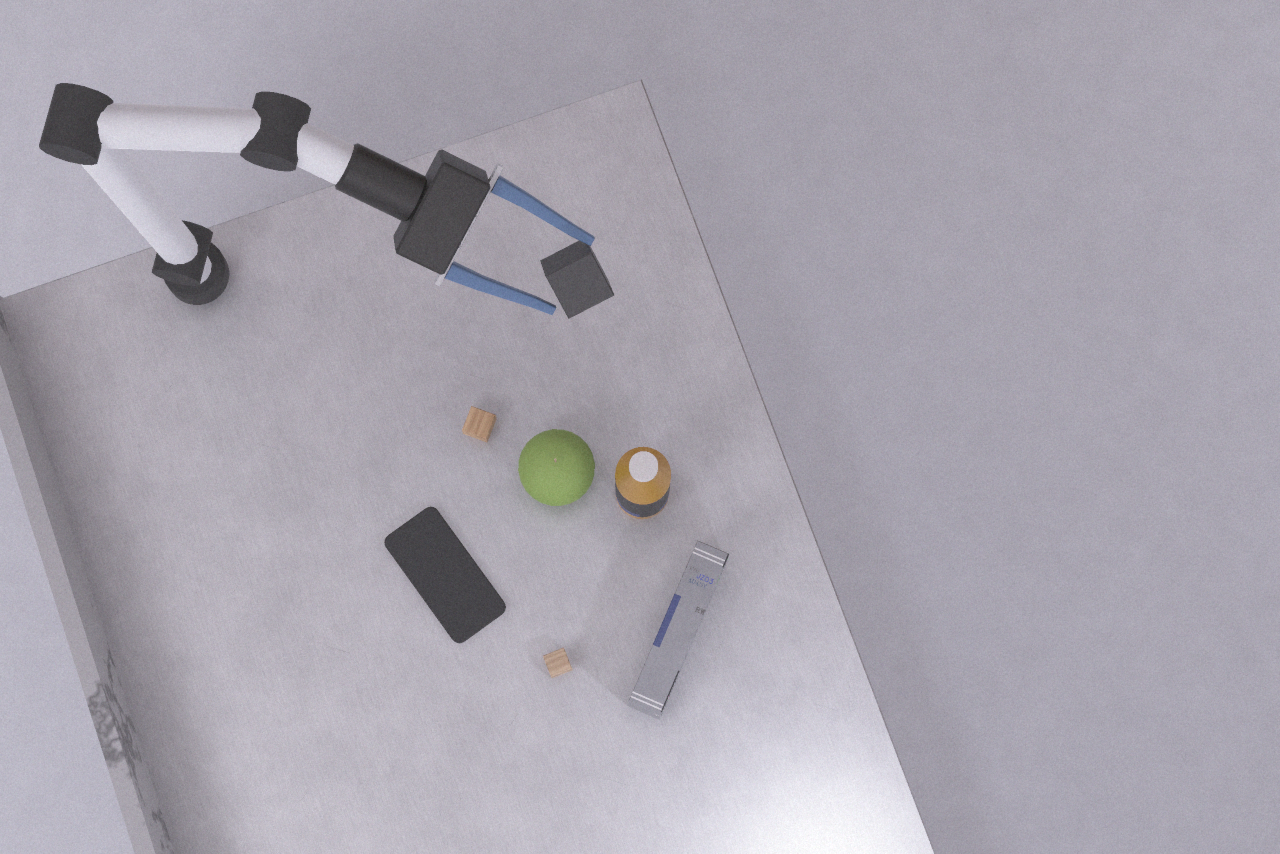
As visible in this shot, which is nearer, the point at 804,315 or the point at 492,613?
the point at 492,613

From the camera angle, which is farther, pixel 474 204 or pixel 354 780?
pixel 354 780

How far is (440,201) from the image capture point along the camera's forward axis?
7.102 feet

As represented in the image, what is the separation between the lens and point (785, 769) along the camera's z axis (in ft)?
8.212

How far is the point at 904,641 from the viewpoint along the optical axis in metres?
3.341

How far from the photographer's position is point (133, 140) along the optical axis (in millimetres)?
2093

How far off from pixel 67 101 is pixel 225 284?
53.9 centimetres

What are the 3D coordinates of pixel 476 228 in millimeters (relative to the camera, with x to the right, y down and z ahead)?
(-184, -224, 2616)

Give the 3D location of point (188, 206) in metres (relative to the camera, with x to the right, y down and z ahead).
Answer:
(-0.673, -0.329, 3.457)

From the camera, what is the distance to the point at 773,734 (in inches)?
98.82

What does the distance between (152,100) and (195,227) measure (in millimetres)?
1069

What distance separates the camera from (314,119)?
3.485m

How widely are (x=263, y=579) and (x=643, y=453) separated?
0.462 meters

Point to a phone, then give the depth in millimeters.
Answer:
(445, 574), 2532 millimeters

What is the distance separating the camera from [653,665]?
2442 millimetres

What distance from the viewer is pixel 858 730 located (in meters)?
2.512

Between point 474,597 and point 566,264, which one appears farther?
point 474,597

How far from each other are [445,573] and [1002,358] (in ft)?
3.907
